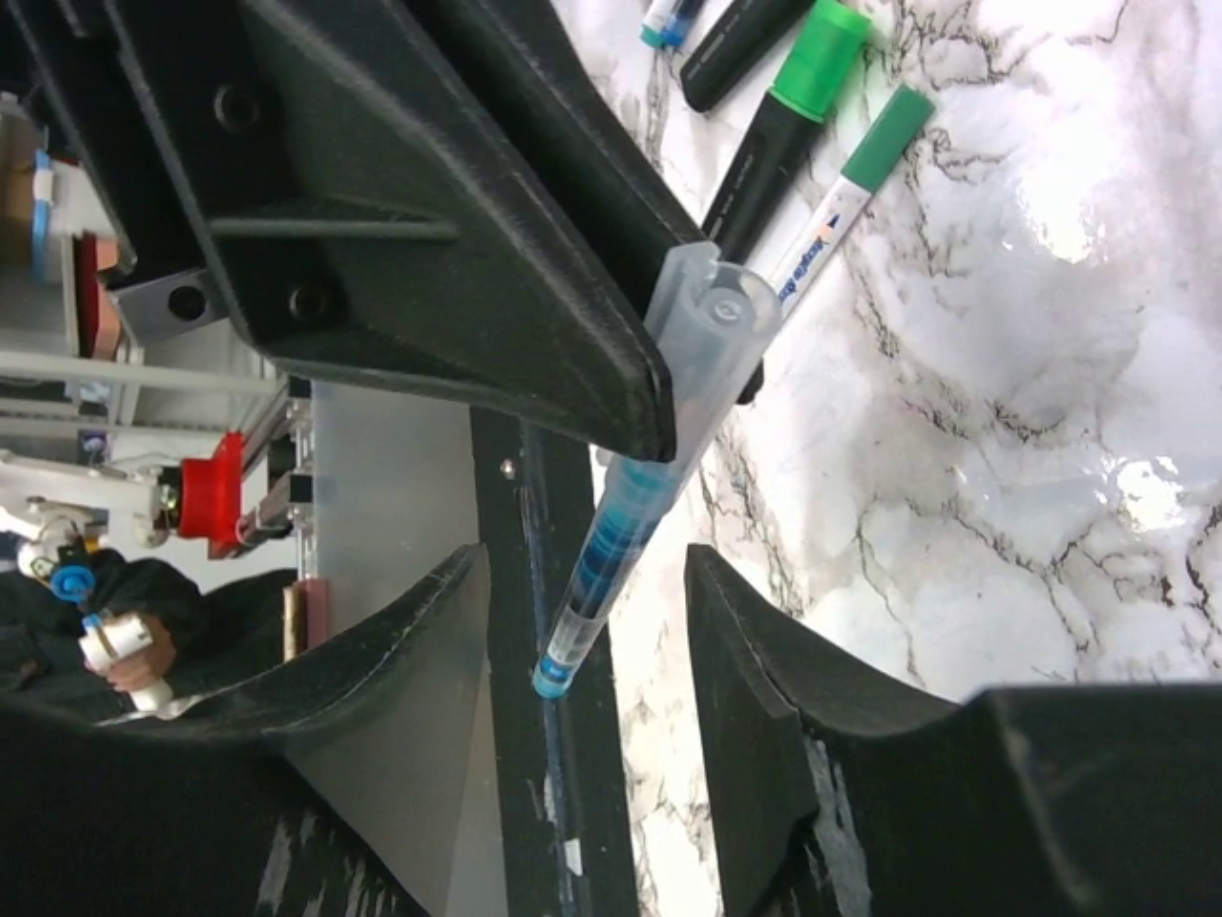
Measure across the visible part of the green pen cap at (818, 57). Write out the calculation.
Actual size ≈ 2.0 cm
Opposite edges: (795, 45), (846, 72)
Apparent size = √((846 - 795)² + (72 - 45)²) = 58 px
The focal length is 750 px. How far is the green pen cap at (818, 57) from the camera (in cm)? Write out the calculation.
Depth = focal length × actual size / apparent size = 750 × 2.0 / 58 = 25.9 cm
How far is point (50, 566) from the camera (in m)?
0.960
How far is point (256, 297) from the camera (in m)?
0.121
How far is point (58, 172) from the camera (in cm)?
186.2
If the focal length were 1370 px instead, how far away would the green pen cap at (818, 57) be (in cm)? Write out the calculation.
Depth = focal length × actual size / apparent size = 1370 × 2.0 / 58 = 47.2 cm
